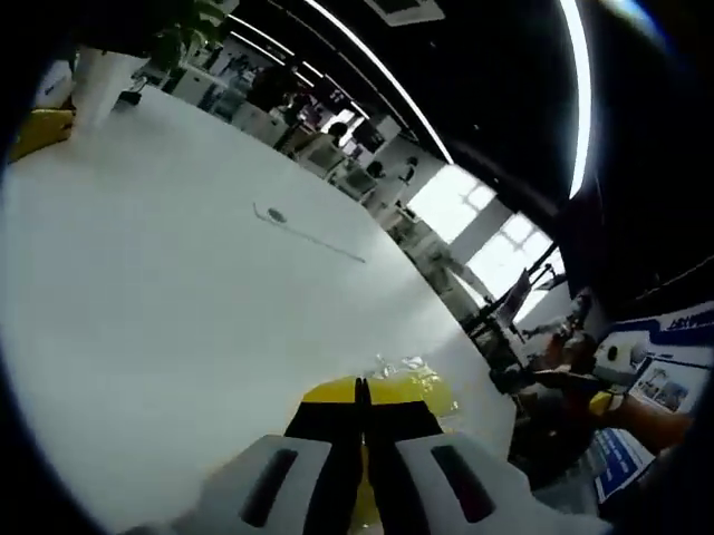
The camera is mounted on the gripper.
Estimate the camera's range to point 544,300. Measure in mm. Leave out the unit.
Answer: 3561
camera to point 297,126 longer than camera to the round block at 431,391? Yes or no?
Answer: yes
distance camera point 213,130
Measure in mm. Leave out the unit.
Answer: 497
